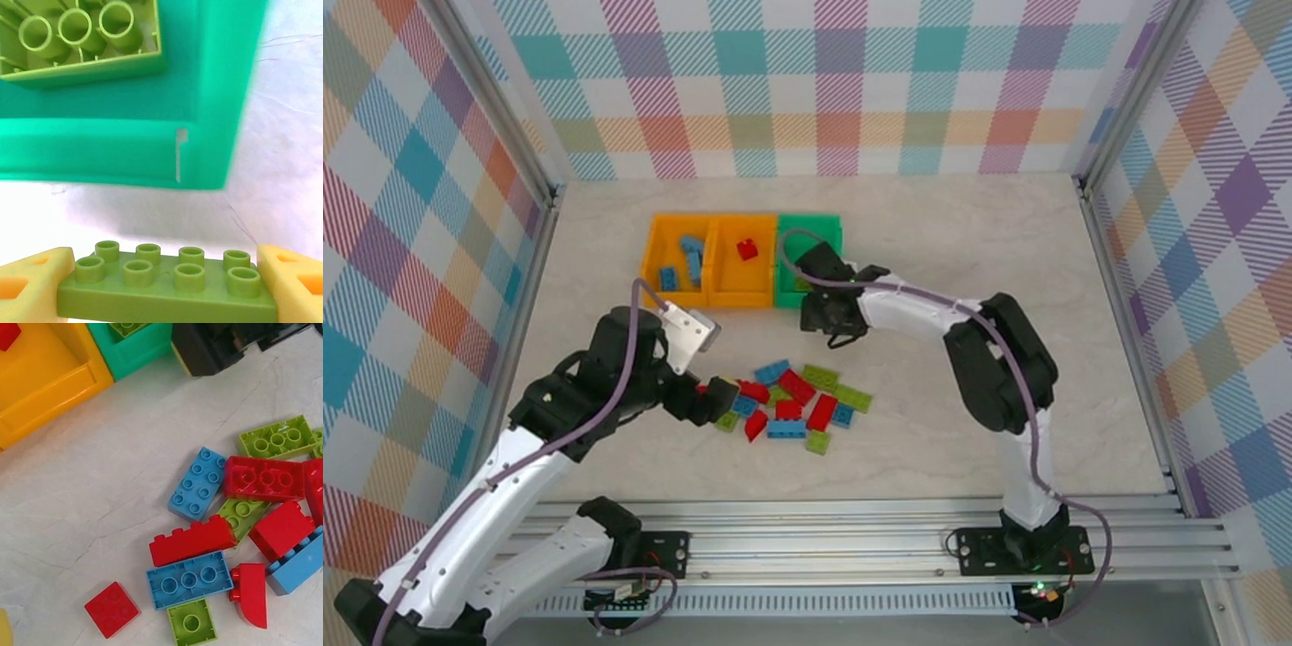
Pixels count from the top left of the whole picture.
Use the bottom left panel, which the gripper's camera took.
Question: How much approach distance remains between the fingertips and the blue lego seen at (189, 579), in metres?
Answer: About 0.150 metres.

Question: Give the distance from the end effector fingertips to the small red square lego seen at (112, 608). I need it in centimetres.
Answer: About 19.1 centimetres.

